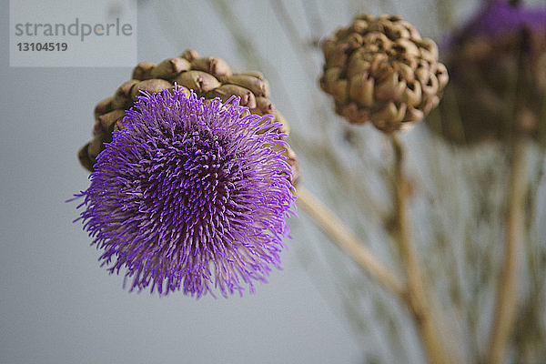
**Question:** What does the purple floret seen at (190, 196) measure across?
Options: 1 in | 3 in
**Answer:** 3 in

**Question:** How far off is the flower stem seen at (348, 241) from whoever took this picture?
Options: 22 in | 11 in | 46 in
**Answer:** 11 in

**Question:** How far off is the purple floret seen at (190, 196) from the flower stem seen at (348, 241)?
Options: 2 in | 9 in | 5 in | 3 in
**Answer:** 3 in

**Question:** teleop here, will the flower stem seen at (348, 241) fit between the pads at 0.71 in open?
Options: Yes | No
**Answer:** Yes

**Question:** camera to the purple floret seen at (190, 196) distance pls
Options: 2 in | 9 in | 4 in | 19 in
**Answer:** 9 in

